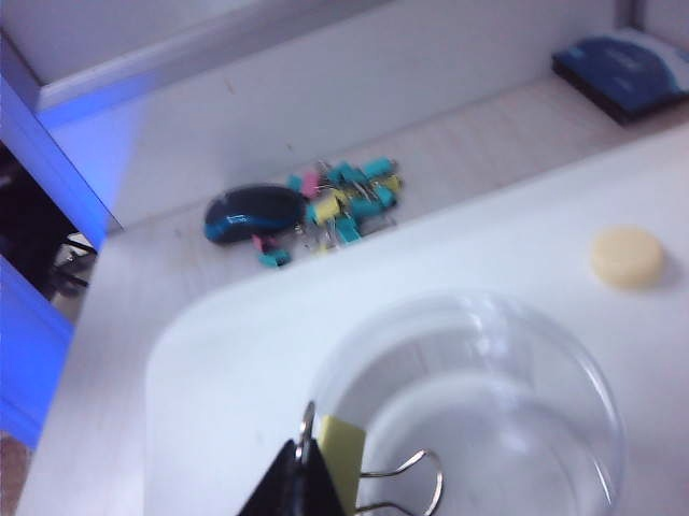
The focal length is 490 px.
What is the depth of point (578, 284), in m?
0.26
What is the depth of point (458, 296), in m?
0.27
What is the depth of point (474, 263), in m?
0.29
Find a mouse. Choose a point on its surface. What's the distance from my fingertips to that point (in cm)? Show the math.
Where the fingertips would meet: pixel (304, 446), depth ~ 9.6 cm
Mouse: pixel (262, 210), depth ~ 45.1 cm
Forward = object depth - fingertip depth = 45.1 - 9.6 = 35.5 cm
Right of the fingertips ~ -7.3 cm
Down from the fingertips ~ -8.0 cm
Distance = sqrt(forward**2 + right**2 + down**2) = sqrt(35.5**2 + (-7.3)**2 + (-8.0)**2) = 37.1 cm
